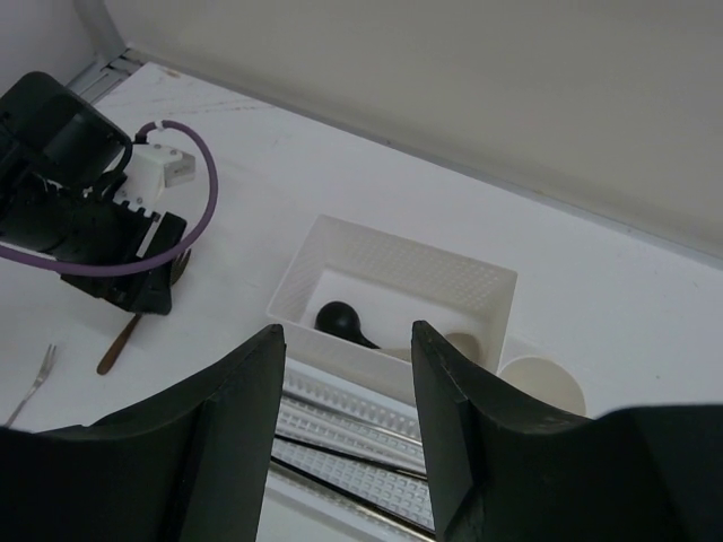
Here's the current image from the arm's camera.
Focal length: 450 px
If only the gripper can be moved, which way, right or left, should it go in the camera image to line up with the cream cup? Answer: right
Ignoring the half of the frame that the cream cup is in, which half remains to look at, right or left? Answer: left
